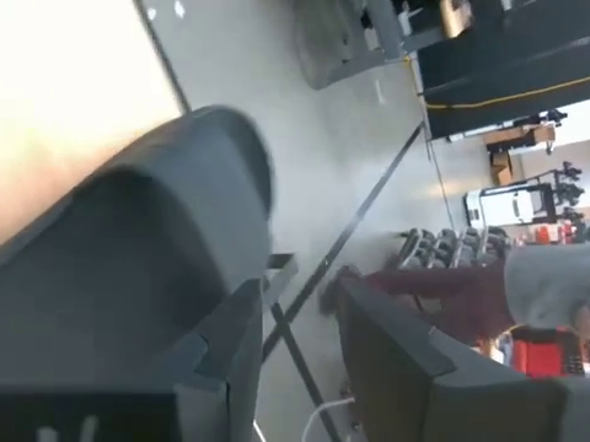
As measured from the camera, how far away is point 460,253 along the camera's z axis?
3375 mm

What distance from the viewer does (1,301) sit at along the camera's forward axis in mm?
111

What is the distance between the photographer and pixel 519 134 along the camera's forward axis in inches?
234.67

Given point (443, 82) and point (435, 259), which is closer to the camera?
point (435, 259)

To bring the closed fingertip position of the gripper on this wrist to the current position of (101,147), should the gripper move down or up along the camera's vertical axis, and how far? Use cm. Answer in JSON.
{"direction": "up", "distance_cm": 5.5}

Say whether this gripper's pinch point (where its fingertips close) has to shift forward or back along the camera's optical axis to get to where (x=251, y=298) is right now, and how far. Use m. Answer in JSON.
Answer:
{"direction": "back", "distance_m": 0.020}

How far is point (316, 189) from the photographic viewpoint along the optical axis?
238.8cm

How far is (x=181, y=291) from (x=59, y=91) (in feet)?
0.354

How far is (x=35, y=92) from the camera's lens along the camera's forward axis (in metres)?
0.164

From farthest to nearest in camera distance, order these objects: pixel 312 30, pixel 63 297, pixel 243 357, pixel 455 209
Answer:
pixel 455 209, pixel 312 30, pixel 63 297, pixel 243 357

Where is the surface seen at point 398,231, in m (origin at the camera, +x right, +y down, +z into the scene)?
(0.890, 0.090, 3.499)

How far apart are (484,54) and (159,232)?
4534mm

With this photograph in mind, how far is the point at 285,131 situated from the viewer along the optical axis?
7.193ft

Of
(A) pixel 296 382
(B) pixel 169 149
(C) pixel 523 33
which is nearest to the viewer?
(B) pixel 169 149

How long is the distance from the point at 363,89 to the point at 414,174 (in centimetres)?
122.0

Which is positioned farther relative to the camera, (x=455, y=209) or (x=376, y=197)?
(x=455, y=209)

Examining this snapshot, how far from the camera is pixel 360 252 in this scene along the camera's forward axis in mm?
2807

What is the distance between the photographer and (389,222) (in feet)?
10.917

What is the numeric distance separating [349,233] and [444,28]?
50.89 inches

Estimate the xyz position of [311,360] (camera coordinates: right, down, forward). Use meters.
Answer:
(0.086, 0.748, 2.136)

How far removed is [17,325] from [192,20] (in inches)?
72.51

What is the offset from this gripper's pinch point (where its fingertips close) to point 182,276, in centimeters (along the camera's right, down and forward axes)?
(-5.0, 0.5, 5.5)

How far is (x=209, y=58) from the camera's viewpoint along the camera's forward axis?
1.748 metres

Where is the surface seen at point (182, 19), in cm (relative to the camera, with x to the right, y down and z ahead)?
(-47.2, -84.9, 163.3)

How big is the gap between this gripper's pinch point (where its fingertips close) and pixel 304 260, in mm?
2091

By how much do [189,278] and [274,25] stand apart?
7.722 ft
